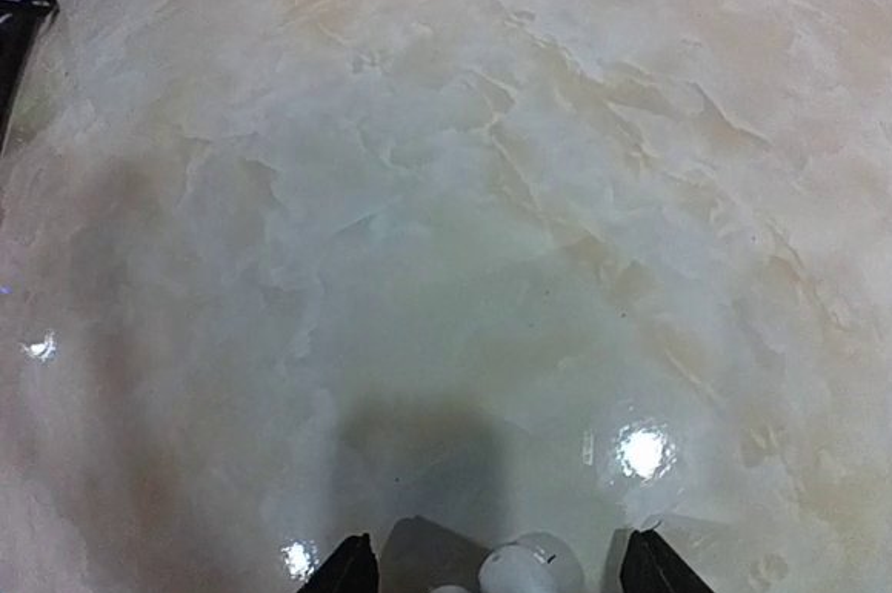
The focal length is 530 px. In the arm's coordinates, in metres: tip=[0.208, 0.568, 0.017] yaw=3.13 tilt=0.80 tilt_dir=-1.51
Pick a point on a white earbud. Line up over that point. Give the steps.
White earbud: at (515, 587)
Where the gripper would land: (502, 558)
Error right in the picture ≈ 0.002 m
Error up in the picture ≈ -0.006 m
Picture right, in the arm's axes = (cos(yaw), sin(yaw)) = (cos(3.13), sin(3.13)) = (-1.000, 0.012)
Picture up, in the arm's axes = (-sin(yaw), cos(yaw)) = (-0.012, -1.000)
Move = error right × picture right + error up × picture up = 0.002 × (-1.000, 0.012) + (-0.006) × (-0.012, -1.000) = (-0.002, 0.006) m
Goal = tip + move = (0.208, 0.568) + (-0.002, 0.006) = (0.206, 0.574) m
Distance to move = √((-0.002)² + 0.006²) = 0.006 m
Lined up before moving (within 0.02 m)? 0.006 < 0.02, so yes
